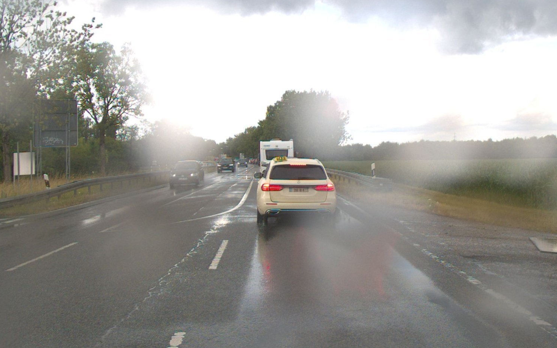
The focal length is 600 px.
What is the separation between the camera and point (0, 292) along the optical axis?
717 centimetres

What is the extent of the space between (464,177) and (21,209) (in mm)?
23885

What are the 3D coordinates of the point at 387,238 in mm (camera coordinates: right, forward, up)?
(2072, 11416, -1162)

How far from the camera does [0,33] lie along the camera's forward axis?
3414 cm

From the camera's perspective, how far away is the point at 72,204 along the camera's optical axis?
22.5 meters

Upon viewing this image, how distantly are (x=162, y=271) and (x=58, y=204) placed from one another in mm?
15059

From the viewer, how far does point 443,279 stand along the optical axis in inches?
296

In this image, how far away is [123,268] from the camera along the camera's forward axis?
27.9ft

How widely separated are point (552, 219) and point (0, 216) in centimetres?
1687

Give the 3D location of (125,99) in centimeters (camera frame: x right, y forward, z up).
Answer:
(-1273, 5066, 592)

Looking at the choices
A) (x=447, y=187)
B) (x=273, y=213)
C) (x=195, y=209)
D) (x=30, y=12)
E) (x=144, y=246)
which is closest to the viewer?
(x=144, y=246)

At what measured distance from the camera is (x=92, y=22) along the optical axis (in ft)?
115

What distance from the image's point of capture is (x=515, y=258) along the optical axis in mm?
9461

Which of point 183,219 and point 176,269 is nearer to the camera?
point 176,269

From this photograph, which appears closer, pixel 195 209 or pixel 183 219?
pixel 183 219

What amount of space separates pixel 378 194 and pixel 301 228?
28.0 ft

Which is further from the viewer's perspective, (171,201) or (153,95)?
(153,95)

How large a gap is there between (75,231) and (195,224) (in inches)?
104

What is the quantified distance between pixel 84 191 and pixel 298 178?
19.2 m

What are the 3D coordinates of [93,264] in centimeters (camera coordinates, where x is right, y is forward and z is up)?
(-268, 893, -125)

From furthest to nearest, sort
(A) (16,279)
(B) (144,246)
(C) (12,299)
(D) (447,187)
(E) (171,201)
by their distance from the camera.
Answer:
(D) (447,187)
(E) (171,201)
(B) (144,246)
(A) (16,279)
(C) (12,299)

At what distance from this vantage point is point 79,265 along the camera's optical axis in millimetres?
8986

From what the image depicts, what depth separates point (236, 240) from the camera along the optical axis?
440 inches
